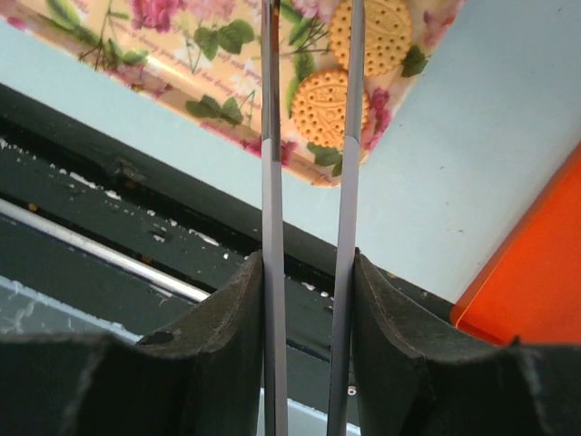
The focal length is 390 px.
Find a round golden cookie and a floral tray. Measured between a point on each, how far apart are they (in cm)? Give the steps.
Round golden cookie: pixel (320, 100), depth ≈ 24.0 cm
Floral tray: pixel (175, 47), depth ≈ 24.2 cm
Gap in the image plane ≈ 9.6 cm
Depth gap = 24.2 - 24.0 = 0.2 cm
Straight-line distance = √(gap in the image plane² + depth gap²) = √(9.6² + 0.2²) = 9.6 cm
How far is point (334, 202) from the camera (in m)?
0.283
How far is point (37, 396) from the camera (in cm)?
3.1
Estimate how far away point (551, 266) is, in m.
0.293
